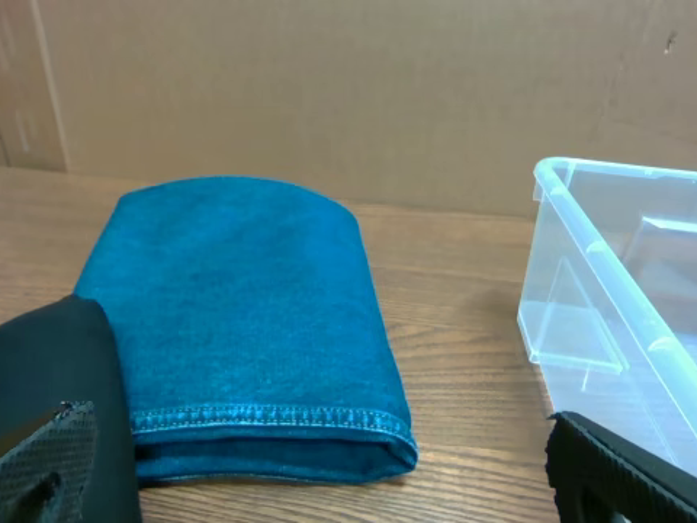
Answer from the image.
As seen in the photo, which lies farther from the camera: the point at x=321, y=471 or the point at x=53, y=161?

The point at x=53, y=161

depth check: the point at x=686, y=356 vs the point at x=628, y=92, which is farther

The point at x=628, y=92

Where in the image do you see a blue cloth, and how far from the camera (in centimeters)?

x=246, y=320, 29.8cm

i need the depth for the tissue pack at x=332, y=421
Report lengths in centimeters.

There isn't a tissue pack in this view.

